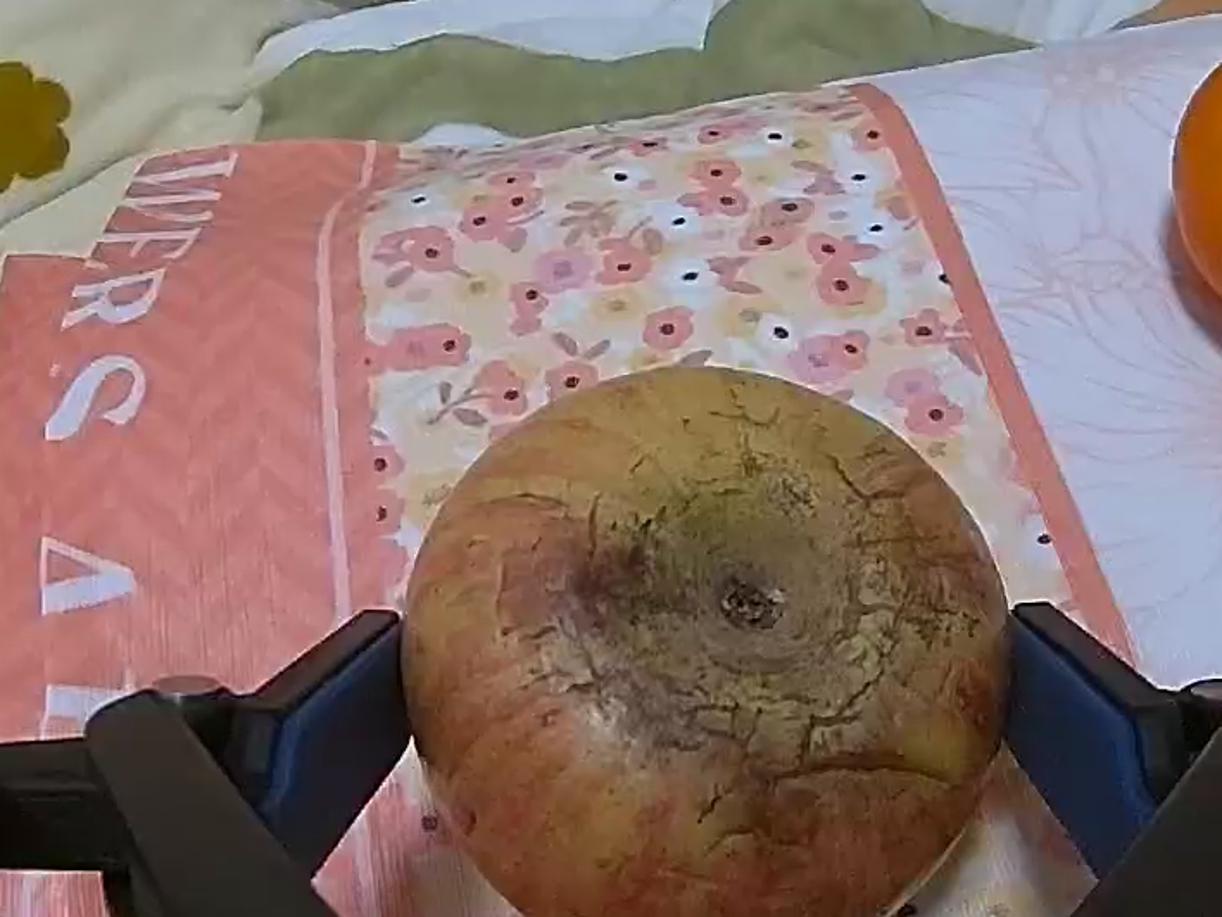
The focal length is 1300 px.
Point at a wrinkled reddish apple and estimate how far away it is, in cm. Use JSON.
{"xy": [701, 665], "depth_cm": 12.2}
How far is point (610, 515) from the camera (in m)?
0.130
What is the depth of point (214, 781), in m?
0.087
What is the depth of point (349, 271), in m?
0.234
